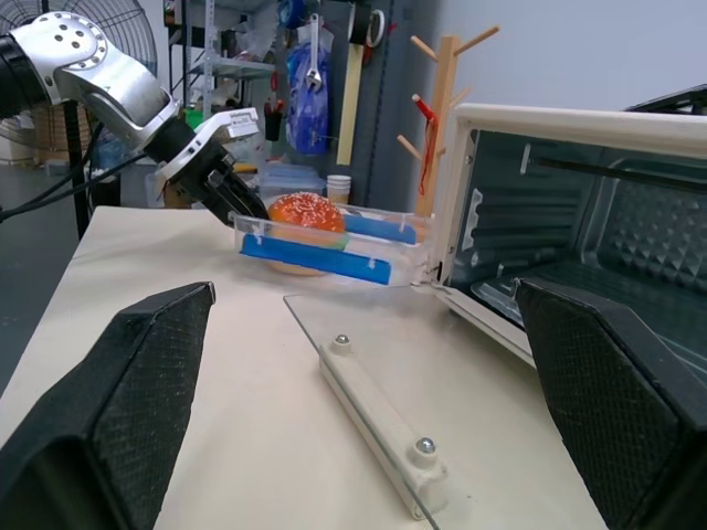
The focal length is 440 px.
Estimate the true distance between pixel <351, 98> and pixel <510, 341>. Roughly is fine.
~38 inches

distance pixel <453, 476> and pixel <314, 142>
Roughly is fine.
It comes to 46 inches.

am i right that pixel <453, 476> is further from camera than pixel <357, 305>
Nope.

